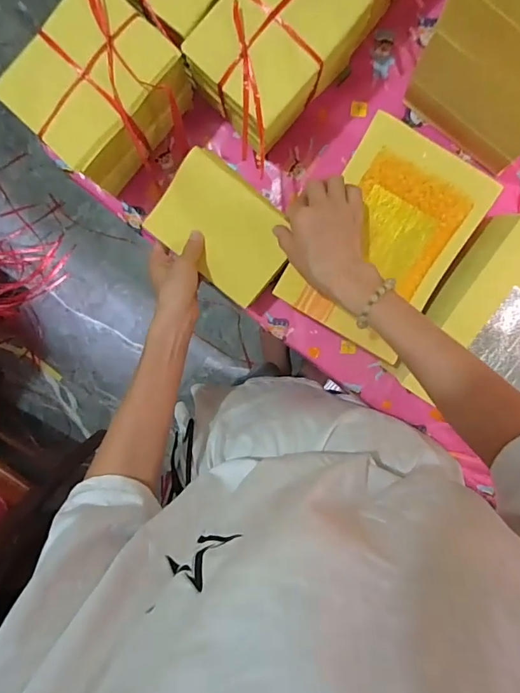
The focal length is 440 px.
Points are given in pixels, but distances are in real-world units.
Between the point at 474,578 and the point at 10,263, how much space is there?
1422mm

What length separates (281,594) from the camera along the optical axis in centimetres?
22.4

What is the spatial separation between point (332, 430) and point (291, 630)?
10.71 inches

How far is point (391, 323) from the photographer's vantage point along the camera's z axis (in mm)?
401

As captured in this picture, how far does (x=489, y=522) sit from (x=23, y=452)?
3.771ft

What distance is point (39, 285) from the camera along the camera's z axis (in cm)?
130.5

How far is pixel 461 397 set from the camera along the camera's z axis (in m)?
0.353

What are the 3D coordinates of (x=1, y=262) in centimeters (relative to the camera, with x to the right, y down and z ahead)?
(-77.3, -25.1, 130.1)

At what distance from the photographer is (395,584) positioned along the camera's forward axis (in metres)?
0.226

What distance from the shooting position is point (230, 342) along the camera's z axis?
54.19 inches

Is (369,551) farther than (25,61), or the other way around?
(25,61)

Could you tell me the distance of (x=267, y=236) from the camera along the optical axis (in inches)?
20.56

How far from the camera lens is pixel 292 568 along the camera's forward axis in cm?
23.9

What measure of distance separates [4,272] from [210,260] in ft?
3.480

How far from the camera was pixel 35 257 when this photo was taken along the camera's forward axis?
129.8 cm

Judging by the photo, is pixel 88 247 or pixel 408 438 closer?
pixel 408 438

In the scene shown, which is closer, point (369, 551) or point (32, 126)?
point (369, 551)

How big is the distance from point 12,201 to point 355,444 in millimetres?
1283

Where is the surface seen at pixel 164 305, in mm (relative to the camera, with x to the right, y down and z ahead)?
(-103, -45, 471)

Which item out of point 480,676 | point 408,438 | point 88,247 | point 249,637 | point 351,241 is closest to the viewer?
point 480,676

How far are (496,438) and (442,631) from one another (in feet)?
0.647

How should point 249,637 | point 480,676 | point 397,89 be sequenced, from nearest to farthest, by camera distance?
point 480,676, point 249,637, point 397,89

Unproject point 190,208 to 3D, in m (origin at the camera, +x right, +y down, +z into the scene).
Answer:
(-0.083, -0.165, 0.518)
